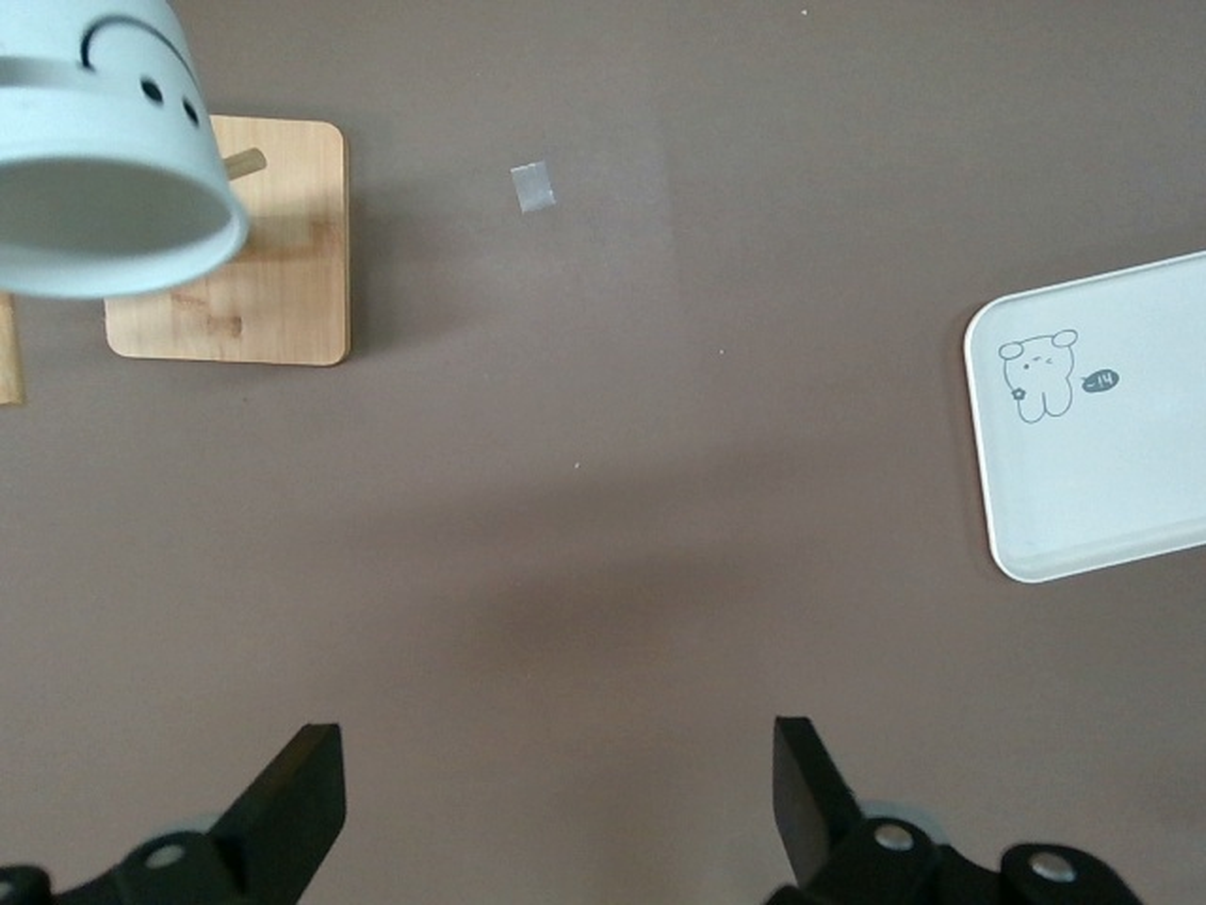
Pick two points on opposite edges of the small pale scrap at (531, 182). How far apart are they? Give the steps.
True size ≈ 3.1 cm
Edge pixels: (527, 164), (539, 210)
Size in the image = √((539 - 527)² + (210 - 164)²) = 48 px
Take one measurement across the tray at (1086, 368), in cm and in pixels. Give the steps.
True size ≈ 21.9 cm
Edge pixels: (1081, 280), (1119, 562)
Size in the image = √((1119 - 1081)² + (562 - 280)²) = 285 px
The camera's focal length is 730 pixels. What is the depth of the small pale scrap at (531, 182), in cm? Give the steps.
Depth = focal length × true size / size in the image = 730 × 3.1 / 48 = 47.1 cm
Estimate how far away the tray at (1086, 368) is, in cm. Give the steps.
Depth = focal length × true size / size in the image = 730 × 21.9 / 285 = 56.1 cm
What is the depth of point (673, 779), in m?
0.578
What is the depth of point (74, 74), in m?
0.218
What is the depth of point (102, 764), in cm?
55.4
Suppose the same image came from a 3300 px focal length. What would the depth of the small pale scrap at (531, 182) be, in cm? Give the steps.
Depth = focal length × true size / size in the image = 3300 × 3.1 / 48 = 213.1 cm
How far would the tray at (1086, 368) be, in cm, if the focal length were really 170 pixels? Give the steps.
Depth = focal length × true size / size in the image = 170 × 21.9 / 285 = 13.1 cm
